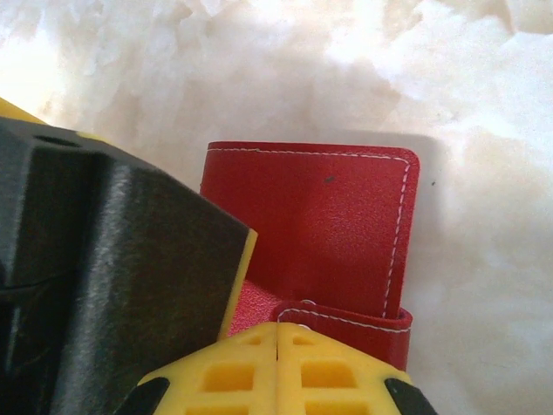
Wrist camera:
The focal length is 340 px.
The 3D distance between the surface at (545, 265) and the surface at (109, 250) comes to 0.104 m.
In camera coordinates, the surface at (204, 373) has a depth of 0.067 m.
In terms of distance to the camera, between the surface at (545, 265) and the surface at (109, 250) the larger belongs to the surface at (545, 265).
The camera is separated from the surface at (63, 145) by 0.052 m.
